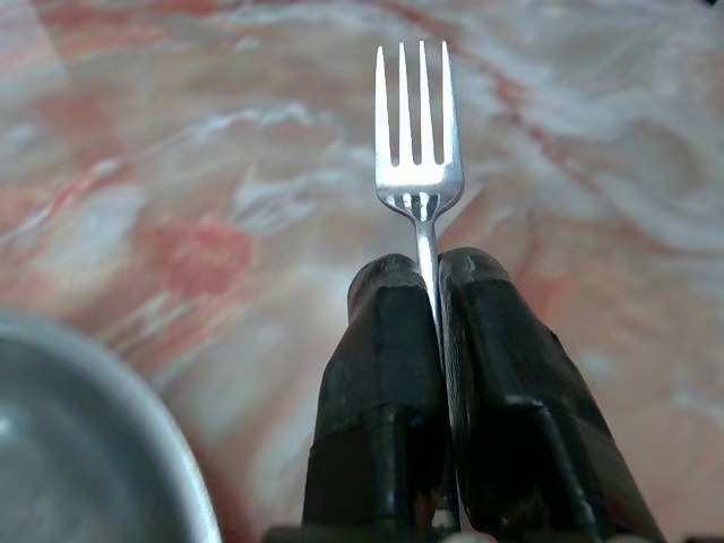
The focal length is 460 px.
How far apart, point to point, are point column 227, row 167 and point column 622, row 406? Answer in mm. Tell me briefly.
The Euclidean distance from point column 227, row 167 to point column 622, row 406 measures 189 mm.
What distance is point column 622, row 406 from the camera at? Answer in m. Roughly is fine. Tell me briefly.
Measured from the camera, point column 622, row 406 is 0.14 m away.
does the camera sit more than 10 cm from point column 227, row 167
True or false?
True
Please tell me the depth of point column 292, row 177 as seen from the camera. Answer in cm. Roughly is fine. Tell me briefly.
Point column 292, row 177 is at a depth of 21 cm.
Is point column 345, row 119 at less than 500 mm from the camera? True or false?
True
